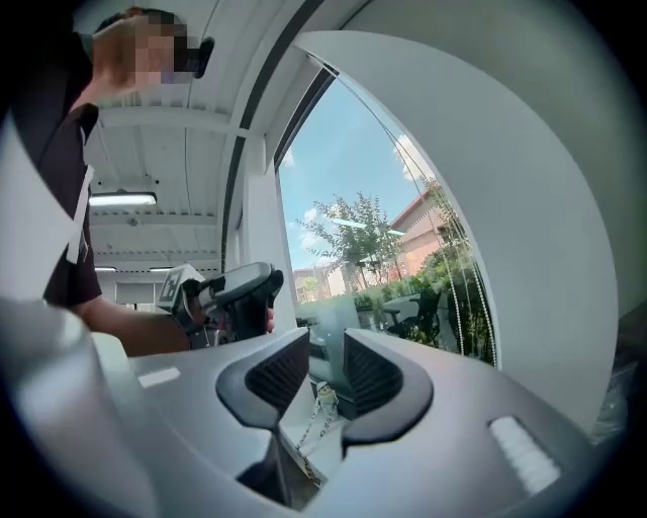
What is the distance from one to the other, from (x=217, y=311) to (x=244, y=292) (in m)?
0.049

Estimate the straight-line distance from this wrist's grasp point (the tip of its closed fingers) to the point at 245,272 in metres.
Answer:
0.126

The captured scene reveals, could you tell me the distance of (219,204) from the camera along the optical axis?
1.958m

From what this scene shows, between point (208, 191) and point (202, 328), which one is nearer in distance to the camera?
point (202, 328)

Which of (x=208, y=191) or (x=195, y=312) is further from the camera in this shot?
(x=208, y=191)

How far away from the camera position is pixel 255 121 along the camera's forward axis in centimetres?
102.7

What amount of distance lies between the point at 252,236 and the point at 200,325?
2.342ft

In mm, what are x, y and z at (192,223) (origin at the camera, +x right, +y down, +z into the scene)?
(-2362, -579, 2127)

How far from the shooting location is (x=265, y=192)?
3.061 feet

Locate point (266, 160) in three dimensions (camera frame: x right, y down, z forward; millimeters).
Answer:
(-478, -743, 1026)

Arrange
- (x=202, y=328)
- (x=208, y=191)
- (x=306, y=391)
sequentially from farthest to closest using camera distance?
1. (x=208, y=191)
2. (x=306, y=391)
3. (x=202, y=328)

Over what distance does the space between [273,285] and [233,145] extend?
1799mm

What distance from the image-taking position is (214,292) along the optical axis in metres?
0.165

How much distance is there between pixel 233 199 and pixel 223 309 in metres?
2.282

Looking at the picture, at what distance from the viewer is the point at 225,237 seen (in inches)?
113.53

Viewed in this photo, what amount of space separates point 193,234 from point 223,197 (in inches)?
62.64

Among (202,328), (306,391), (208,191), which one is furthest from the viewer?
(208,191)

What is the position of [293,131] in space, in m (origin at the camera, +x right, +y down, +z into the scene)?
(-0.317, -1.152, 1.161)

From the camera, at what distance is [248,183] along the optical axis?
35.31 inches

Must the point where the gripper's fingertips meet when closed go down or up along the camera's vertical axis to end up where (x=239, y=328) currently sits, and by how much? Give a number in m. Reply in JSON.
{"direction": "down", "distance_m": 0.052}

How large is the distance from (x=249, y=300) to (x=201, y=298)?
0.065m

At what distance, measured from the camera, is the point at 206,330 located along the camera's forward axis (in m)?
0.158

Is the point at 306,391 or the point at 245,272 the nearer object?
the point at 245,272

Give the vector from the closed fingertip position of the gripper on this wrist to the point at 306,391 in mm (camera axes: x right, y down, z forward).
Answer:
(-112, 696, 579)

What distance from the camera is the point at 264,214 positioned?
0.874 m

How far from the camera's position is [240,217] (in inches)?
84.72
